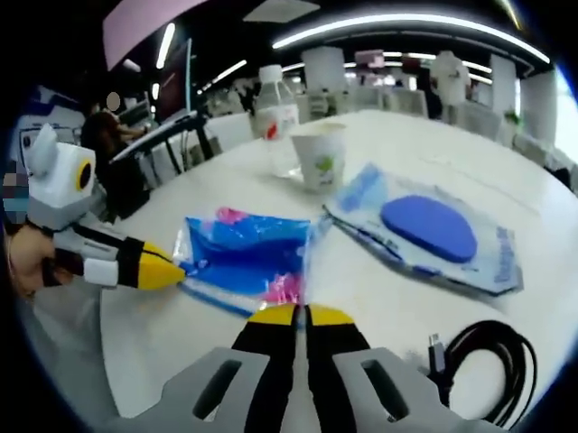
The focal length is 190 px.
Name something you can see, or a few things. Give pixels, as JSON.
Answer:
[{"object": "coiled black cable", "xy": [493, 361]}]

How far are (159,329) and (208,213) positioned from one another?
0.174m

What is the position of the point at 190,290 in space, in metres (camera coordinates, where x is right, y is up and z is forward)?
(-0.102, -0.066, 0.153)

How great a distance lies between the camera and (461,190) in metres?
0.209

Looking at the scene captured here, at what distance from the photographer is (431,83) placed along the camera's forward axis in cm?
138.3

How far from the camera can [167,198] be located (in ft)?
1.091

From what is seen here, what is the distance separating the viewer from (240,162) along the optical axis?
0.401 metres

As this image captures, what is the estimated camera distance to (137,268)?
0.107m

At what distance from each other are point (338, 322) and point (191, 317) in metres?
0.126

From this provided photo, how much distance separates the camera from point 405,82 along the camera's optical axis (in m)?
2.119

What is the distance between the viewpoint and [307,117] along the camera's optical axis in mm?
3431

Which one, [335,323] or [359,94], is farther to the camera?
[359,94]

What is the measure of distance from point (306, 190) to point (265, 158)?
0.606 feet

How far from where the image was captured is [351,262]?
156 millimetres

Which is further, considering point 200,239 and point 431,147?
point 431,147

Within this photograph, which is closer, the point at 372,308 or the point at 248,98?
the point at 372,308

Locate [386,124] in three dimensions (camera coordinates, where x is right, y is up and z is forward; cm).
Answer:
(30.1, 32.2, 54.1)

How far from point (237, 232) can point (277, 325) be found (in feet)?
0.344
